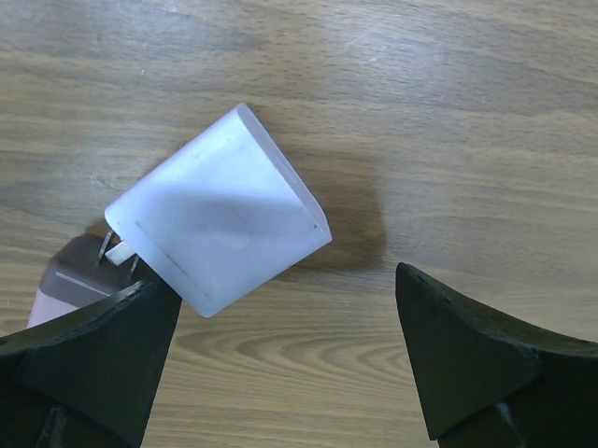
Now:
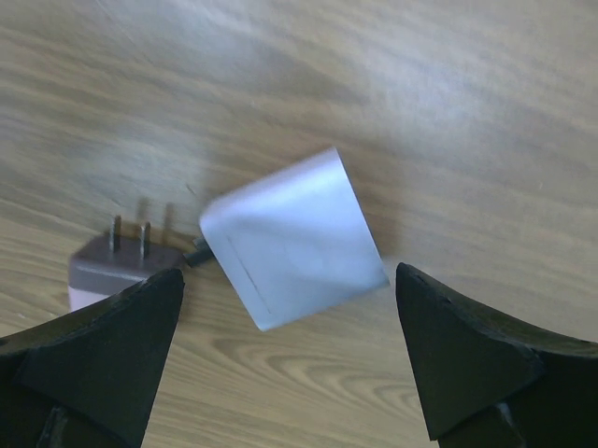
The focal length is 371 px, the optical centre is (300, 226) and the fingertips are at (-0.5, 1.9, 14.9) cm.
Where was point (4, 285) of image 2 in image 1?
out of view
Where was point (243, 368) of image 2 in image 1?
[216, 361]
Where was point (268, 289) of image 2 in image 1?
[198, 272]
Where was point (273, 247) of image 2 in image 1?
[189, 224]
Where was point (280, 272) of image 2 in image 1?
[205, 250]
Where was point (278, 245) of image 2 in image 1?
[193, 221]
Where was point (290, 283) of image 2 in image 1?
[220, 260]
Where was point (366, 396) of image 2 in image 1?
[352, 365]
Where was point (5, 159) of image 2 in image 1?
out of view
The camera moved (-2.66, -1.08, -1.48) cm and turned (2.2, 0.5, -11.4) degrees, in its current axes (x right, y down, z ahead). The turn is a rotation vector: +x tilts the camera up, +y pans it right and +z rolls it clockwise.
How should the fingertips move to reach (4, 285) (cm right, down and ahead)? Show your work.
Same point in image 1: out of view, so can't triangulate
Estimated depth ≈ 17.7 cm
Right of the camera ≈ -14.4 cm
Down from the camera ≈ 2.8 cm
Offset = (right, down, depth) − fingertips = (-14.4, 2.8, 17.7) − (-0.5, 1.9, 14.9) = (-13.9, 0.9, 2.8) cm
Between the fingers? no
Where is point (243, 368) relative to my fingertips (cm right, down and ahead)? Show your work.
Same point in image 1: (216, 361)
Lens distortion: small
Without the rotation = (216, 361) rotated by (-2.2, -0.5, 11.4) degrees = (185, 358)
Parallax in x = 185 − 243 = -58 px
Pixels from centre = 185 − 300 = -115 px
Depth = (focal length × move right − pixels from centre × move ahead) / parallax = (371 × (-2.66) − (-115) × (-1.48)) / (-58) = (-986.86 − 170.2) / (-58) = -1157.06 / (-58) = 19.9 cm
Right of the camera = (x − centre x) × depth / focal length = (243 − 300) × 19.9 / 371 = -3.1 cm
Down from the camera = (y − centre y) × depth / focal length = (368 − 226) × 19.9 / 371 = 7.6 cm
Offset = (right, down, depth) − fingertips = (-3.1, 7.6, 19.9) − (-0.5, 1.9, 14.9) = (-2.6, 5.7, 5.0) cm
Between the fingers? no
